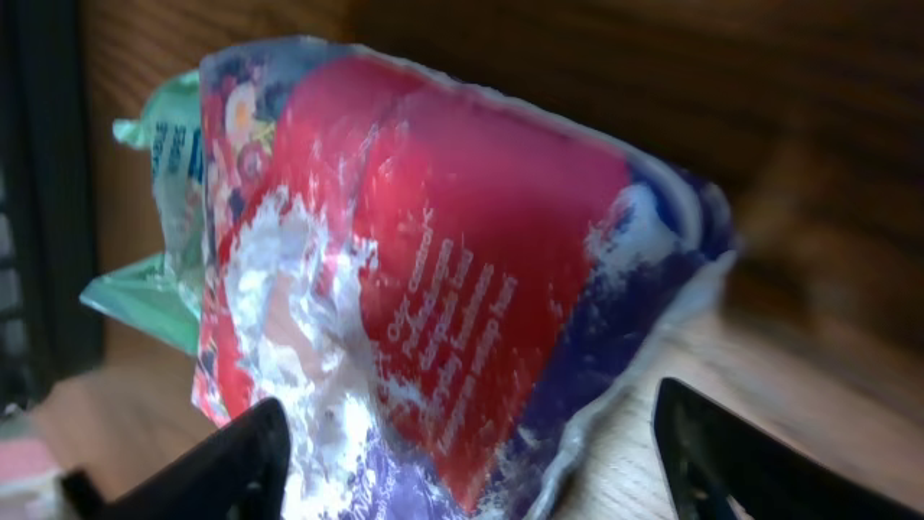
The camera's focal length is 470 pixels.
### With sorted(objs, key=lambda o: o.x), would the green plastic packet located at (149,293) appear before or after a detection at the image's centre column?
before

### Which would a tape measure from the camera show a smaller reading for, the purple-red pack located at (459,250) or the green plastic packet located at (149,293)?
the purple-red pack

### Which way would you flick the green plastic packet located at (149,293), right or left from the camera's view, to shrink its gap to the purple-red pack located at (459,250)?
right

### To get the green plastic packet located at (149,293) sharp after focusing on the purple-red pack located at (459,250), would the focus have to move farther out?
yes

